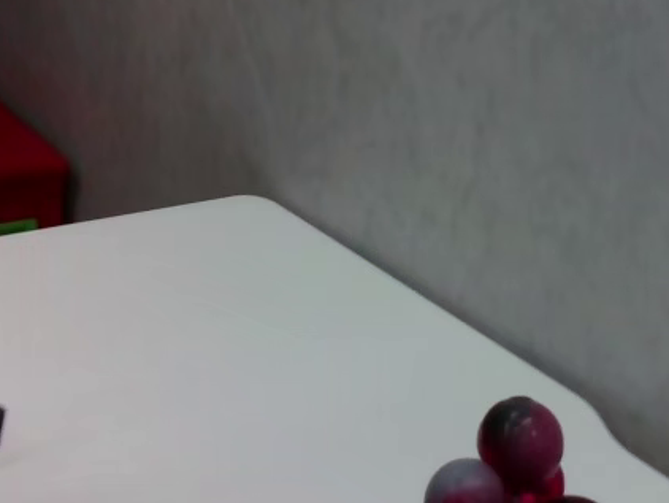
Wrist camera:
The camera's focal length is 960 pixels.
The distance between the lens and pixel x=520, y=292 is 0.709 metres.
Measured from the camera, the farther of pixel x=87, y=378 and pixel x=444, y=253 is pixel x=444, y=253.
The actual distance between pixel x=87, y=378 and pixel x=622, y=168 is close to 0.364 metres.
